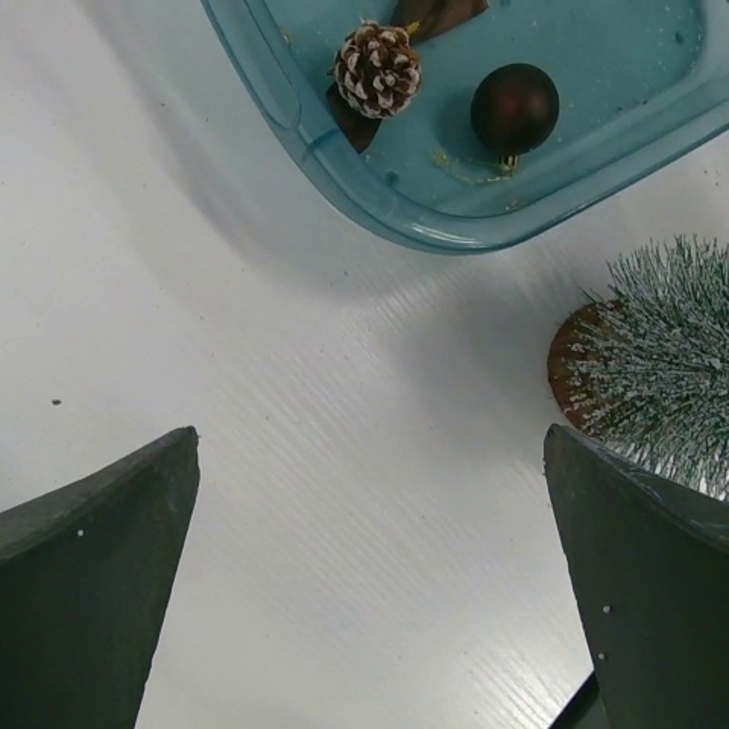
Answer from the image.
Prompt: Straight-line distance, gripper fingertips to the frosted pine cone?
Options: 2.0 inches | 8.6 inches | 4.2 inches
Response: 8.6 inches

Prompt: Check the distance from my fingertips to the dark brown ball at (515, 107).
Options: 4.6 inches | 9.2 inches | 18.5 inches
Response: 9.2 inches

